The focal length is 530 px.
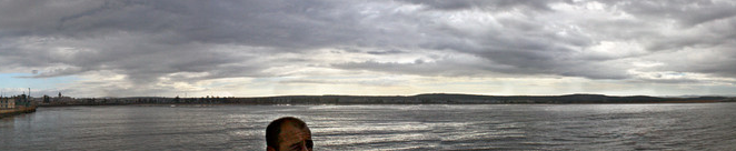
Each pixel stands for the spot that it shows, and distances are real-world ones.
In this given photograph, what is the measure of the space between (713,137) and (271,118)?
59.3 m

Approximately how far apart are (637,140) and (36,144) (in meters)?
29.9

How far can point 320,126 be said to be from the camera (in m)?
45.4

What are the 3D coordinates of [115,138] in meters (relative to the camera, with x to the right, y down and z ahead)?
(-15.11, 3.74, 32.02)

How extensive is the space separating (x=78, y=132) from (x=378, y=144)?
26.8 metres

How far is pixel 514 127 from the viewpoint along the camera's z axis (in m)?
37.4

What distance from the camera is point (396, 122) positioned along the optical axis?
49.7m

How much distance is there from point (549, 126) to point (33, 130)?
41804mm

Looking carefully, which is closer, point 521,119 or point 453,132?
point 453,132

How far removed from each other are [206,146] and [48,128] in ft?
103

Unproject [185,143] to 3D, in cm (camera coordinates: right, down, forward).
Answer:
(-914, 341, 2678)

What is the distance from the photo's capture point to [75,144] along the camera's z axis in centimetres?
2737

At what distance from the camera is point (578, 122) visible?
44.3 m

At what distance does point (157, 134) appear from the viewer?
35.1 m

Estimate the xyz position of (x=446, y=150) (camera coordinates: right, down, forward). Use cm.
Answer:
(298, 284, 2027)

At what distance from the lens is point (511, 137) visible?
2696 cm

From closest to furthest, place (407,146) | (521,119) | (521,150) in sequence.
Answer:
(521,150), (407,146), (521,119)

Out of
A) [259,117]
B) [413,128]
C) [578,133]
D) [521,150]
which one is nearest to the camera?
[521,150]

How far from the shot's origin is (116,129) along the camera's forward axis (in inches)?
1700

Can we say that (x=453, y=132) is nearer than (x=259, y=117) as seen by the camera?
Yes

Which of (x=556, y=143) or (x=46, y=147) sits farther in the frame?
(x=46, y=147)

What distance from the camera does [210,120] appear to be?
207 ft

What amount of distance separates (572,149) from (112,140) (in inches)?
954
